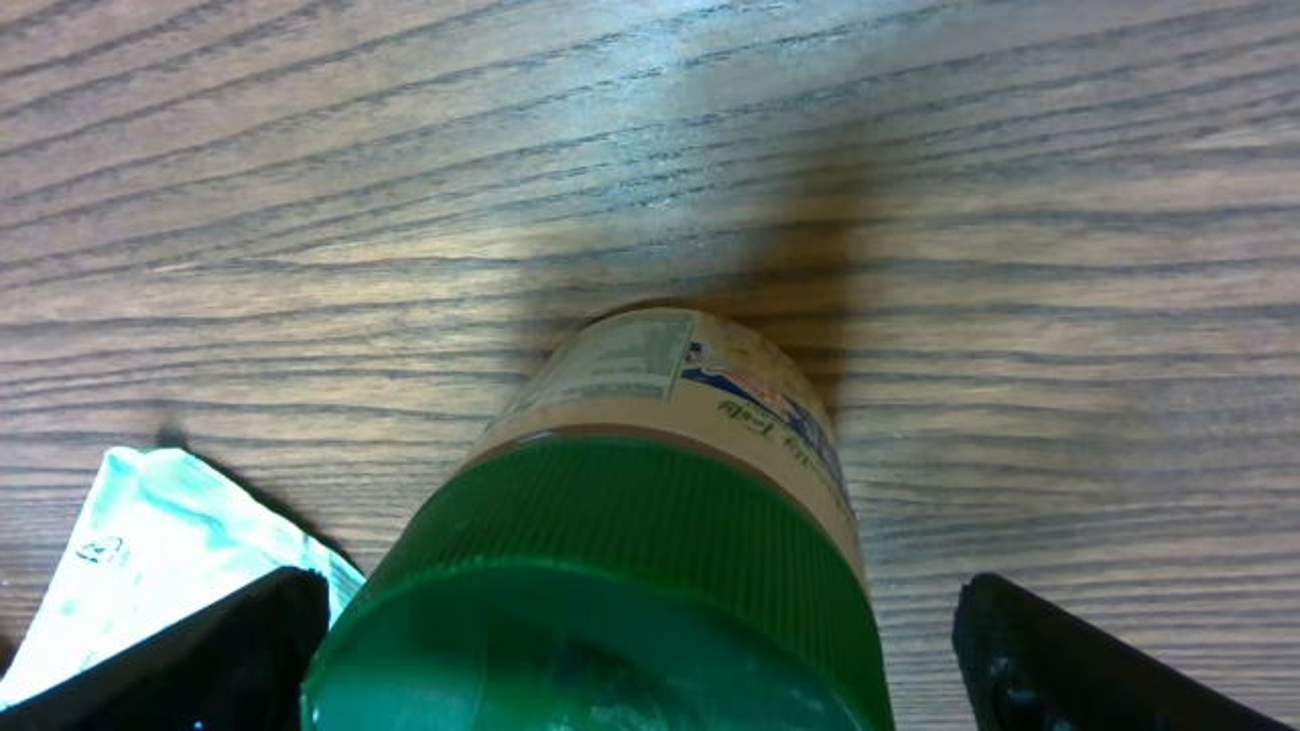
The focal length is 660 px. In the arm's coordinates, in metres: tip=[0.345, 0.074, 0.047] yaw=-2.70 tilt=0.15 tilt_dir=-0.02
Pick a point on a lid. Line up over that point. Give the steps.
Lid: pixel (608, 597)
Where the gripper would land: (678, 434)
Offset right in the picture ≈ -0.001 m
Offset up in the picture ≈ 0.021 m (as if seen from straight overhead; perspective puts the point's pixel below the landing spot)
Picture right, in the arm's axes = (cos(yaw), sin(yaw)) = (cos(-2.70), sin(-2.70)) = (-0.904, -0.427)
Picture up, in the arm's axes = (-sin(yaw), cos(yaw)) = (0.427, -0.904)
Move = offset right · picture right + offset up · picture up = -0.001 · (-0.904, -0.427) + 0.021 · (0.427, -0.904) = (0.010, -0.019) m
Goal = tip + move = (0.345, 0.074) + (0.010, -0.019) = (0.355, 0.055) m
Distance to move = √(0.010² + (-0.019)²) = 0.021 m
Lined up already (within 0.02 m)? 0.021 ≥ 0.02, so no
